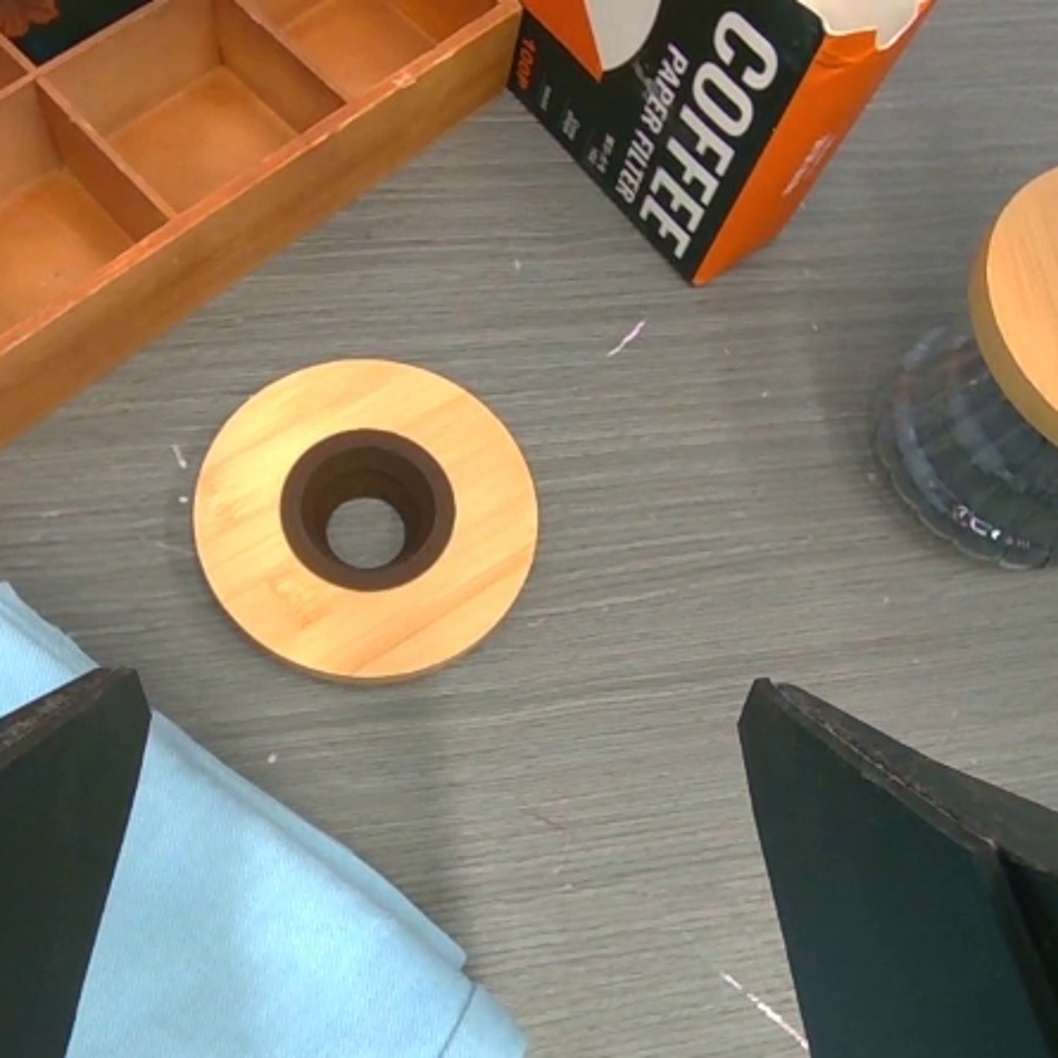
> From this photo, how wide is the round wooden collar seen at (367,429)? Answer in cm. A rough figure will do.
12 centimetres
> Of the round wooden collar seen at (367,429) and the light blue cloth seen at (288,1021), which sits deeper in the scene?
the round wooden collar
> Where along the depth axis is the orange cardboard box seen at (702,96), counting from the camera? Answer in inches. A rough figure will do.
15 inches
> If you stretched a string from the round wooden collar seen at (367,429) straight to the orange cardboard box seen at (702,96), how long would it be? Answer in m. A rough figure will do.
0.17 metres
